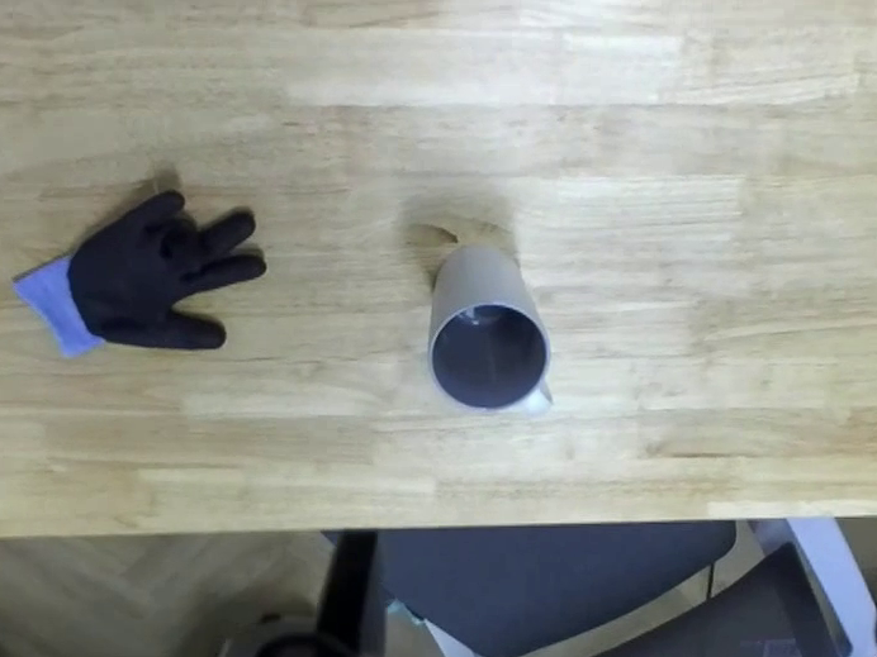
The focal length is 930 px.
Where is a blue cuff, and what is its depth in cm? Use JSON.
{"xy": [44, 284], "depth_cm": 71.9}
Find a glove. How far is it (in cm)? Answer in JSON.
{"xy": [151, 258], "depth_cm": 70.0}
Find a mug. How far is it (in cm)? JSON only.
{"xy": [489, 338], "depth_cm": 73.5}
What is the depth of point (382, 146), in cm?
68.1
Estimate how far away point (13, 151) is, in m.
0.672
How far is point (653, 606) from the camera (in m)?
1.379
